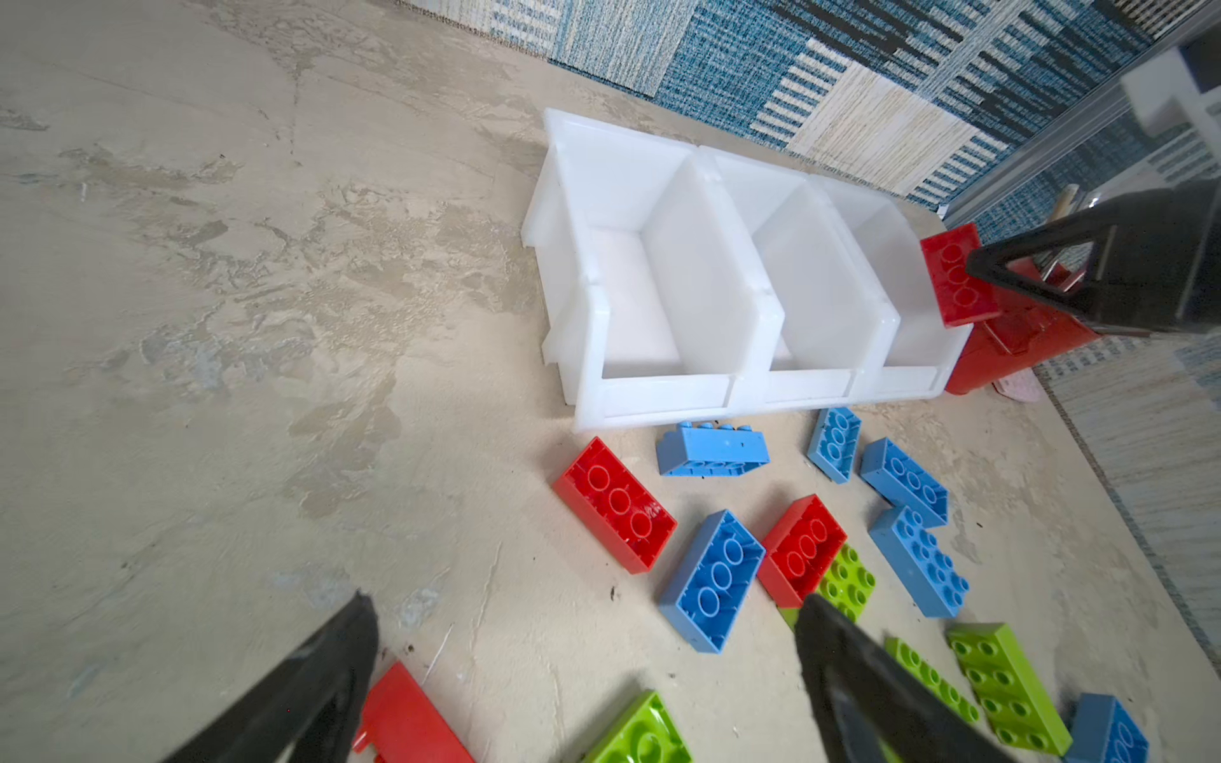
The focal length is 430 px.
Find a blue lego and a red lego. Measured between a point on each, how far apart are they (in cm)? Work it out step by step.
Blue lego: at (710, 584), depth ≈ 23.2 cm
Red lego: at (625, 517), depth ≈ 23.2 cm
Gap across the image ≈ 5.7 cm
Depth gap = 23.2 - 23.2 = 0.0 cm
Total distance = √(gap across the image² + depth gap²) = √(5.7² + 0.0²) = 5.7 cm
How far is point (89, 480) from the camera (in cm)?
17.1
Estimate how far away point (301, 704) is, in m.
0.071
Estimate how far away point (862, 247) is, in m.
0.434
